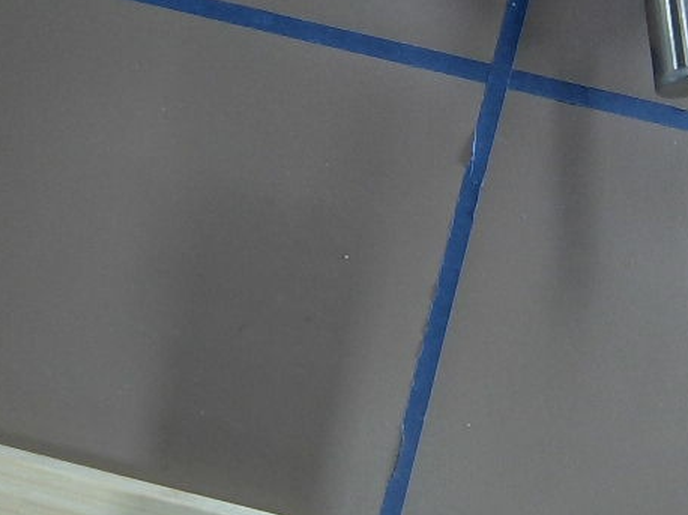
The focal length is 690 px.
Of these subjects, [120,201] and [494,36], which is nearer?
[494,36]

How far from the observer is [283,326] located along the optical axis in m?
0.35

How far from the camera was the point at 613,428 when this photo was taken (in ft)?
1.08

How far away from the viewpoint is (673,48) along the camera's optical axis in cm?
21.6

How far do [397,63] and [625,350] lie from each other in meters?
0.18

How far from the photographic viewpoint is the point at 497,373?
1.096ft

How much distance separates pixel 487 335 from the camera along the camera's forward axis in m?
0.33

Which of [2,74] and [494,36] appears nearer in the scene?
[494,36]

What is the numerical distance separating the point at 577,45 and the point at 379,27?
0.320ft

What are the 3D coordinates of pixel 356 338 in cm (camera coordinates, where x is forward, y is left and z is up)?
(34.2, -0.6, -4.0)

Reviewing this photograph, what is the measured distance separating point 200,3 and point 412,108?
11.8 cm

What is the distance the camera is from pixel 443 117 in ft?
1.10

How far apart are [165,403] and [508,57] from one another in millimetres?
239

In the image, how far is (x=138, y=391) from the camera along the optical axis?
0.35m

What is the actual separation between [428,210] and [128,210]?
0.489 ft

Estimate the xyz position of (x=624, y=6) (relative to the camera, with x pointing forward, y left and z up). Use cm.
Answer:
(32.6, -13.6, 12.2)

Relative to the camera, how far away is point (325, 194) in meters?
0.34

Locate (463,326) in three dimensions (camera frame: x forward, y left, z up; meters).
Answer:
(0.336, -0.058, -0.034)

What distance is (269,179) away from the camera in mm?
346

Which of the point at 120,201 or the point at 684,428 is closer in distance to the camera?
the point at 684,428

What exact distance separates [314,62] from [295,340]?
0.451 ft
